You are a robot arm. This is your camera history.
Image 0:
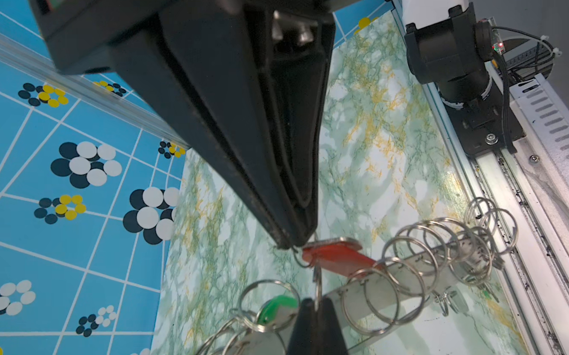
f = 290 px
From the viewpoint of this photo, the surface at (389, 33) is 525 mm away.
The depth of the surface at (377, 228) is 419 mm.
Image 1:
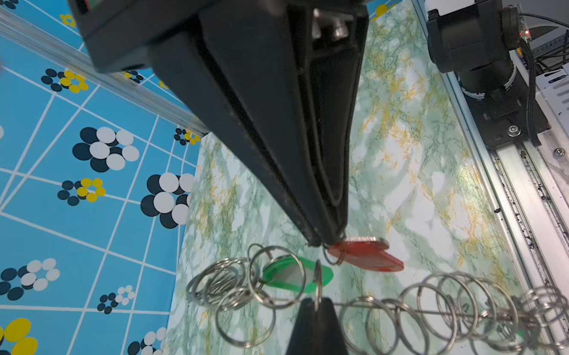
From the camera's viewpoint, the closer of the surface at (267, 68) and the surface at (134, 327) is the surface at (267, 68).
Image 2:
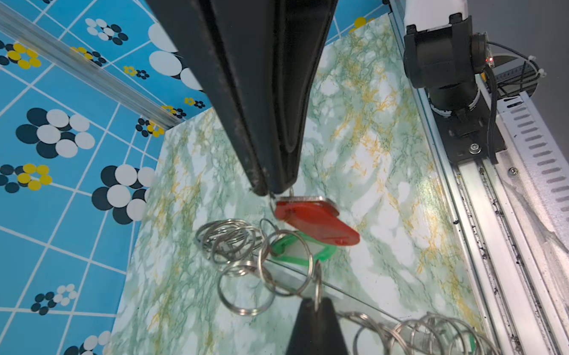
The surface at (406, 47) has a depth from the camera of 313 mm.
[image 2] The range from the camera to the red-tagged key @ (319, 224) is 117 mm.
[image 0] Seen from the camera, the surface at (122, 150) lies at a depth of 823 mm.
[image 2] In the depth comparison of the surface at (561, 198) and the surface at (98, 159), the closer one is the surface at (561, 198).
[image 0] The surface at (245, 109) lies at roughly 74 mm from the camera.
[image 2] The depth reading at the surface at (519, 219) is 308 mm.
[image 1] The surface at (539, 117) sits 310 mm from the camera.
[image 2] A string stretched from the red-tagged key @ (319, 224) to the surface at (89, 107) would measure 852 mm.
